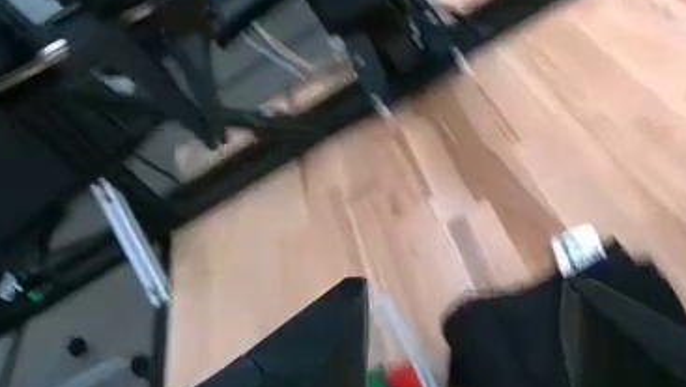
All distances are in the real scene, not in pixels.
distance from the point at (257, 337) to the point at (122, 191) - 27.3 centimeters.
the point at (30, 167) or the point at (369, 229) in front - The point at (369, 229).
true distance the point at (372, 268) to the point at (30, 167) - 272.1 centimeters.
estimated depth of the point at (122, 191) - 74.4 centimeters.
the point at (230, 217) z distance from camera - 75.1 centimeters.
